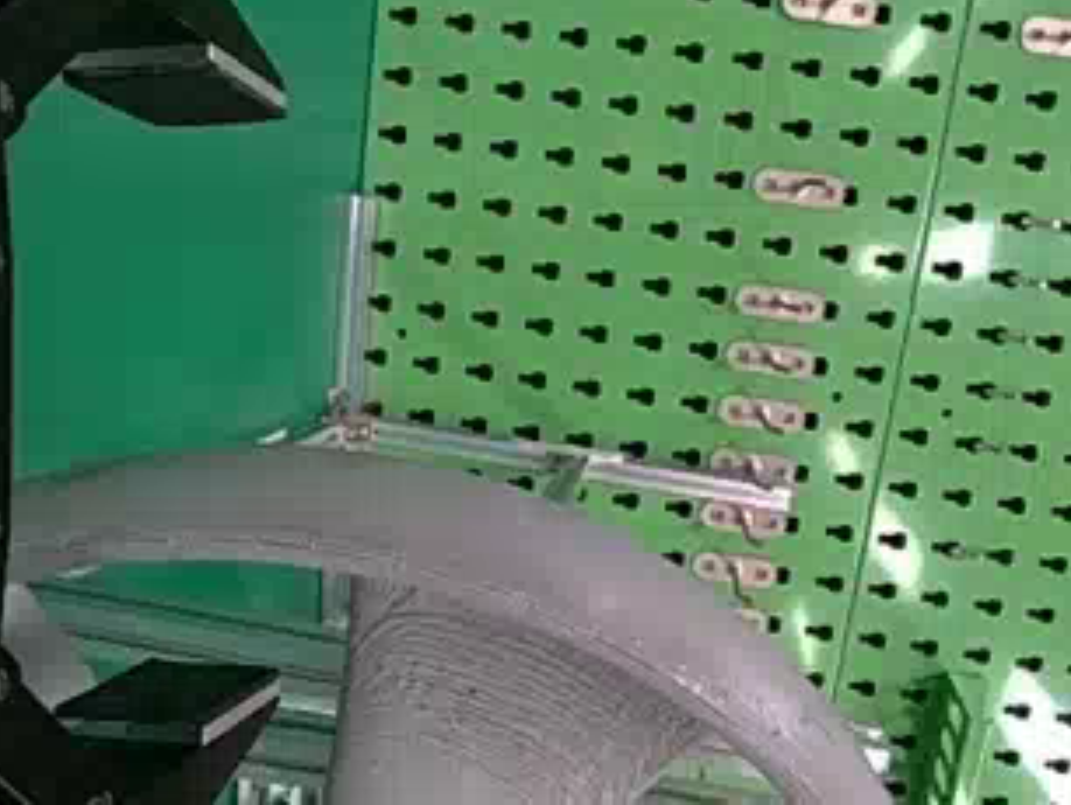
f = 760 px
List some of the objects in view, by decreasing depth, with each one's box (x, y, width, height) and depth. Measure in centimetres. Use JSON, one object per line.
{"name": "green metal bracket", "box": [896, 676, 91, 129], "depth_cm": 68.1}
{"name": "metal bracket rail", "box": [301, 413, 490, 101], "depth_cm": 67.5}

